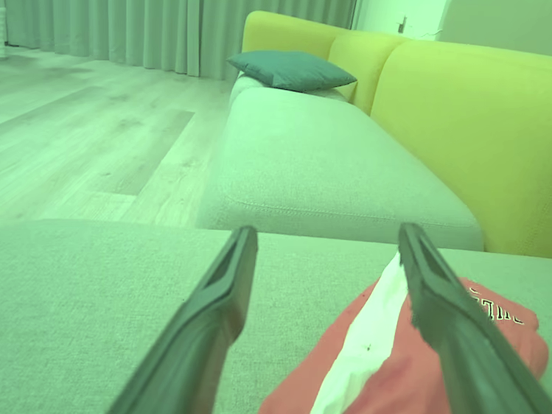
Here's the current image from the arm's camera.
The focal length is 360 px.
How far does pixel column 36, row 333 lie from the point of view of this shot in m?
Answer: 0.3 m.
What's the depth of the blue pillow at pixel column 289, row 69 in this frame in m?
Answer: 1.7 m.
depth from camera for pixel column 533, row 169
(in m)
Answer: 0.6 m.
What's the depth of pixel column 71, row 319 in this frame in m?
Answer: 0.3 m.
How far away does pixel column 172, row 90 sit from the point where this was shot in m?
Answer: 2.9 m.
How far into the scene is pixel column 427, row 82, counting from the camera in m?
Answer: 1.1 m.
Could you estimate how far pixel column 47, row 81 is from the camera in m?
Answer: 2.5 m.
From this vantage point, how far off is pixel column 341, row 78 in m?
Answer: 1.7 m.
